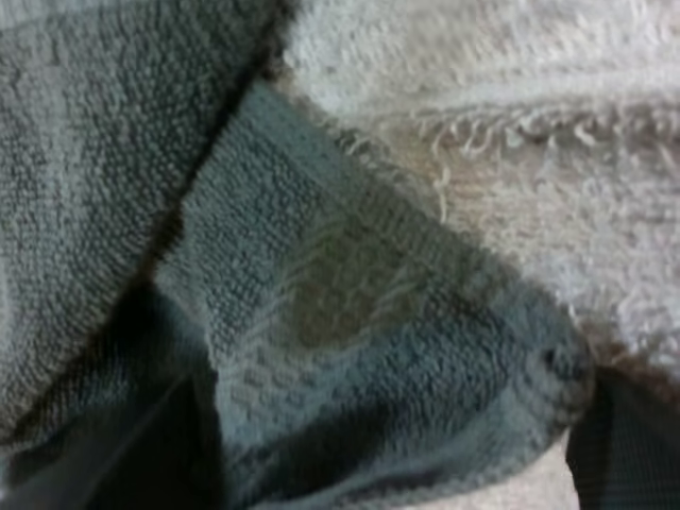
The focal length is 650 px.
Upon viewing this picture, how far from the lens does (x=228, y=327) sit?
0.416 ft

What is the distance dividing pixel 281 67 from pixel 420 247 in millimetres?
42

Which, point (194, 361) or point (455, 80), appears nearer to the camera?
point (455, 80)

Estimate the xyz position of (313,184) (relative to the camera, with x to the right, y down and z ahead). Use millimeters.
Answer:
(-6, -15, 121)

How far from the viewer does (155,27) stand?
0.12m

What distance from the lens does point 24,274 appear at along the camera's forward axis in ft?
0.44

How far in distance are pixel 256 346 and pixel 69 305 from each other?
4.0 centimetres

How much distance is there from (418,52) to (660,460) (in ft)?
0.23

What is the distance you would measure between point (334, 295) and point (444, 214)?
26mm

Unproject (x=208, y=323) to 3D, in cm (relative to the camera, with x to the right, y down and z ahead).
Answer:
(-2.8, 1.2, 12.9)

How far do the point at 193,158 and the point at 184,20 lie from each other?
2.5 centimetres

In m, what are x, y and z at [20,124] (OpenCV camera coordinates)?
(-0.065, -0.028, 0.130)

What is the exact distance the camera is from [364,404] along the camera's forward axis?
0.12m

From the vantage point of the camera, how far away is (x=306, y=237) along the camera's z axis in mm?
122

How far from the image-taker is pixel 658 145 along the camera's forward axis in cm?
9.0

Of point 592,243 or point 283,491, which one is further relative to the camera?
point 283,491

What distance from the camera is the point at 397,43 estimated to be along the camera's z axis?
0.11m

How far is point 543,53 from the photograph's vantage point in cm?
9.4

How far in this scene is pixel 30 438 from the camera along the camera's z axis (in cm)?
14.5

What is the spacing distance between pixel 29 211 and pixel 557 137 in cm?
10.2
